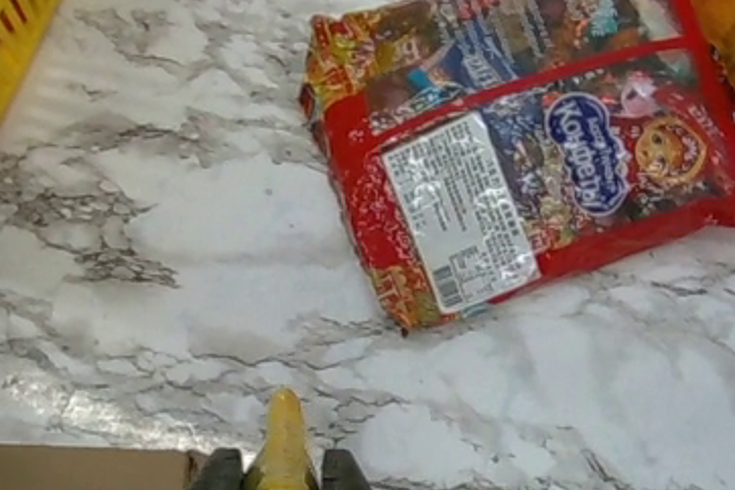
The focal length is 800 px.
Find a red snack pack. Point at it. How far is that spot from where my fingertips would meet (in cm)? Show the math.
Where the fingertips would meet: pixel (285, 470), depth ≈ 14.9 cm
Red snack pack: pixel (526, 125), depth ≈ 44.1 cm
Forward = object depth - fingertip depth = 44.1 - 14.9 = 29.2 cm
Right of the fingertips ≈ 12.2 cm
Down from the fingertips ≈ -15.2 cm
Distance = sqrt(forward^2 + right^2 + down^2) = sqrt(29.2^2 + 12.2^2 + (-15.2)^2) = 35.1 cm
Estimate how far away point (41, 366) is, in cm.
48.5
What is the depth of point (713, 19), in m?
0.451
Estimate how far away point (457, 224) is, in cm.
45.5
